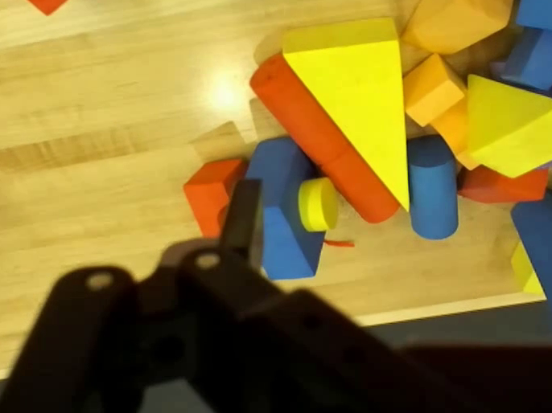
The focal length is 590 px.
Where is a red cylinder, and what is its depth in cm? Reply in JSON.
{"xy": [327, 145], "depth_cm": 41.7}
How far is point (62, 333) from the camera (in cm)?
9.2
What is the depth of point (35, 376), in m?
0.083
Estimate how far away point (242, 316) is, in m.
0.093
